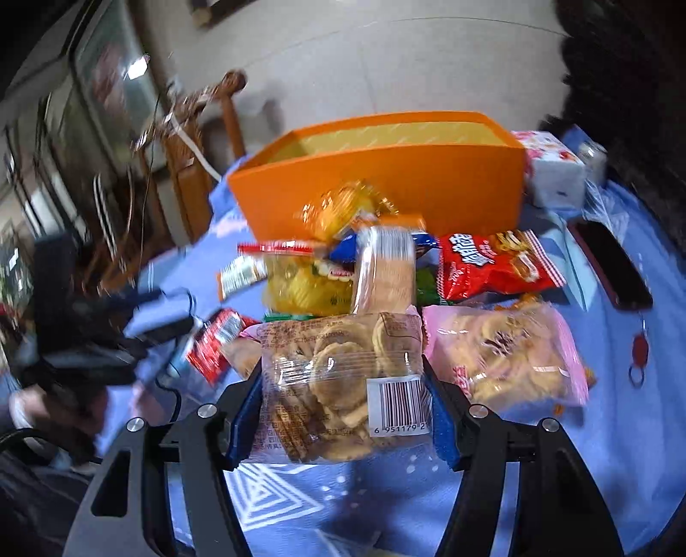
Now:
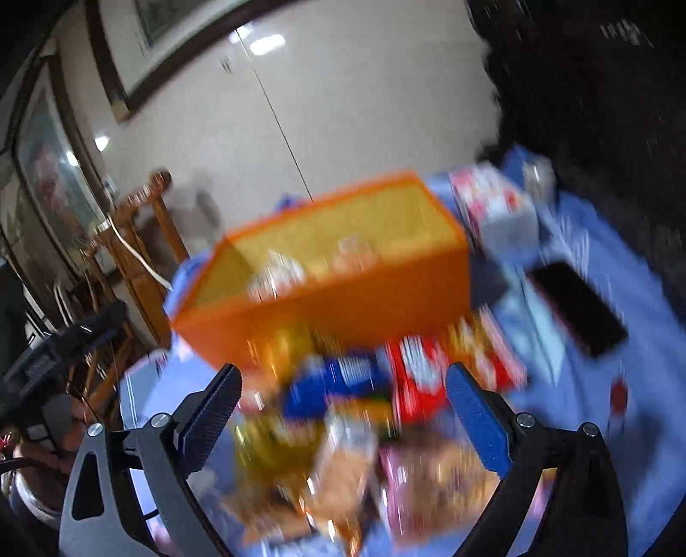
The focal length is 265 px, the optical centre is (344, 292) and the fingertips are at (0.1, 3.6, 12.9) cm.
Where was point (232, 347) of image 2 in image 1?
[285, 208]
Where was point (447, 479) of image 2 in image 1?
[492, 340]
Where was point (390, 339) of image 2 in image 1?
[441, 233]
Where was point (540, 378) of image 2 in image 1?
[574, 299]
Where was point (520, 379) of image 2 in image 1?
[559, 286]
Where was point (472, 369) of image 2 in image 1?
[517, 264]
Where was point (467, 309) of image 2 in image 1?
[514, 228]
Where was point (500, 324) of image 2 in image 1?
[542, 245]
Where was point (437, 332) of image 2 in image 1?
[486, 235]
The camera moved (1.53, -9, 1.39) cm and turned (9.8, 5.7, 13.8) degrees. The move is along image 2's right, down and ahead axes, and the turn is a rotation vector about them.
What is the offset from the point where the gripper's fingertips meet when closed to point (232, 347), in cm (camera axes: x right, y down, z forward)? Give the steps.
In image 1: (285, 208)
Lens distortion: too large to triangulate
Depth by eye ≈ 28.6 cm
Right of the camera ≈ -13.1 cm
Down from the camera ≈ 6.5 cm
Offset = (right, down, depth) - fingertips = (-13.1, 6.5, 28.6) - (0.1, 3.6, 12.9) = (-13.2, 2.9, 15.7) cm
Between the fingers? no
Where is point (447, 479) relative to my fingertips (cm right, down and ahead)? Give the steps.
In image 1: (492, 340)
Lens distortion: too large to triangulate
Depth by eye ≈ 12.9 cm
Right of the camera ≈ 6.6 cm
Down from the camera ≈ 12.0 cm
Offset = (right, down, depth) - fingertips = (6.6, 12.0, 12.9) - (0.1, 3.6, 12.9) = (6.5, 8.4, 0.0) cm
Between the fingers? no
